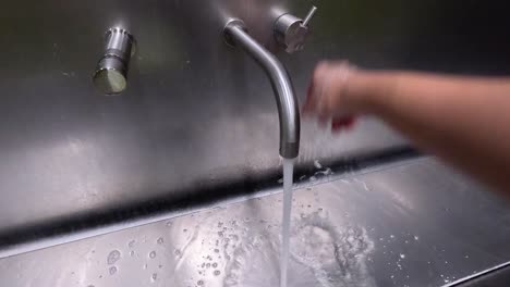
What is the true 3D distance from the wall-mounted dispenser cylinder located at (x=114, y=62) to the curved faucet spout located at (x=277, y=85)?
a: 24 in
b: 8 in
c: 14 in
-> b
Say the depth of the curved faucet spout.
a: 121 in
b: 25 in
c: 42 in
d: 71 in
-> b
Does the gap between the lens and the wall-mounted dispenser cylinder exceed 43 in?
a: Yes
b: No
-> b
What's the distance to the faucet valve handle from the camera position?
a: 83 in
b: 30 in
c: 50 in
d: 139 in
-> b
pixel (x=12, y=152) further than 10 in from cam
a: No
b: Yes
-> b
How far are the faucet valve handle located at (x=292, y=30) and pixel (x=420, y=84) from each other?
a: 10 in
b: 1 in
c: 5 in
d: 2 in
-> a
